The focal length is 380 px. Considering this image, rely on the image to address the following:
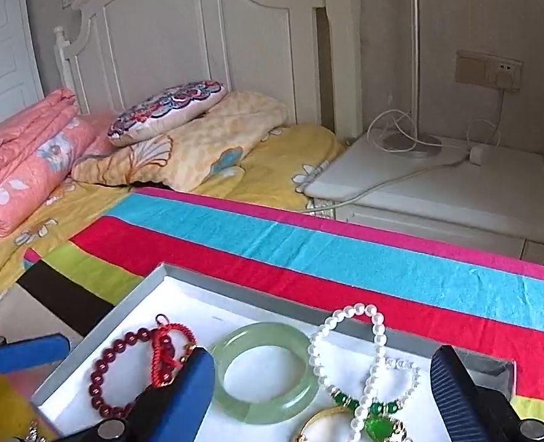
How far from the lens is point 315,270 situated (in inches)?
13.37

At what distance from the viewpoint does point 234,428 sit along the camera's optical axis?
0.216m

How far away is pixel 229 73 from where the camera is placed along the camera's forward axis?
3.887 feet

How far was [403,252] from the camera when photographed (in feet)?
1.120

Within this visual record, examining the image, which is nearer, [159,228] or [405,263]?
[405,263]

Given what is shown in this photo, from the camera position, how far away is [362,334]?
0.243 metres

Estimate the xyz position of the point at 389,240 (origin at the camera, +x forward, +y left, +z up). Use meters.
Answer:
(0.359, -0.115, -0.018)

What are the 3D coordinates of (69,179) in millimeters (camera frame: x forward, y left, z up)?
(1154, 686, 154)

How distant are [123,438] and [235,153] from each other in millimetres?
920

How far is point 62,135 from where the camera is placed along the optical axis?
43.70 inches

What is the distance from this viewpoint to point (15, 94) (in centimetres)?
180.3

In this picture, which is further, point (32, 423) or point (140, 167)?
point (140, 167)

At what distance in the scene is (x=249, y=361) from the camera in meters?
0.261

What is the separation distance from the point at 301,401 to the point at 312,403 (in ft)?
0.055

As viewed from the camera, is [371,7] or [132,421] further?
[371,7]

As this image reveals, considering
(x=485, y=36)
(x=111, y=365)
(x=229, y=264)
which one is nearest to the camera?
(x=111, y=365)

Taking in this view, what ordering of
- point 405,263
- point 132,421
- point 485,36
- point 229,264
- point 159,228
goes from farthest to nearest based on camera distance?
point 485,36, point 159,228, point 229,264, point 405,263, point 132,421

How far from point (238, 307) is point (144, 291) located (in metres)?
0.086

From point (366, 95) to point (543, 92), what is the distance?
0.493 metres

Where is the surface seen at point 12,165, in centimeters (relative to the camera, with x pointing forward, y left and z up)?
(93.1, 77.8, 18.3)

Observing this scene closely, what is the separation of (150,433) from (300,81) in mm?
1106

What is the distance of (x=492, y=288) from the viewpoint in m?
0.282

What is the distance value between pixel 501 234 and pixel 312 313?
52.2cm
